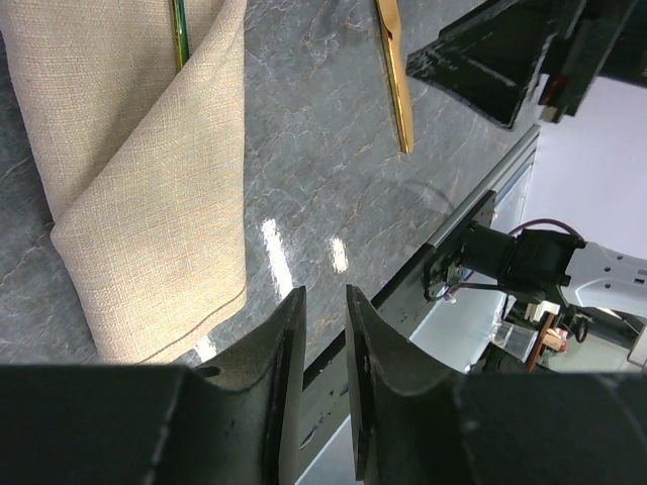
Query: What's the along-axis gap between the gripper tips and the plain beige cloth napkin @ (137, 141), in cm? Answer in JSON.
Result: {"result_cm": 3.7}
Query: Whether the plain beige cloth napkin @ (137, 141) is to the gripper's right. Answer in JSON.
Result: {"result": false}
